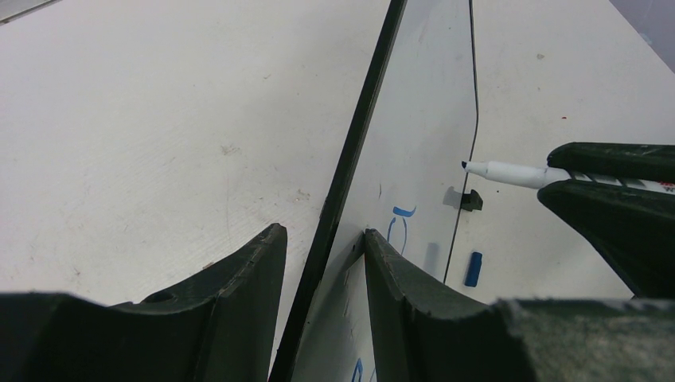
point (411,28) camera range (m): 0.17
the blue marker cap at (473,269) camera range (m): 0.40
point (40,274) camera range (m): 0.34
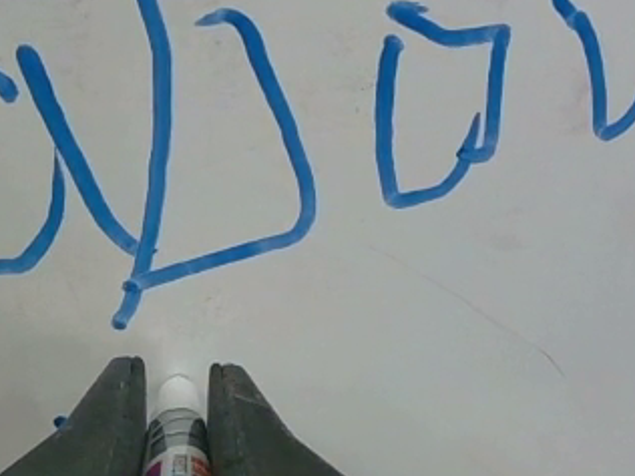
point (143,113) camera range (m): 0.15
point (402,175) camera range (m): 0.18
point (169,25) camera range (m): 0.15
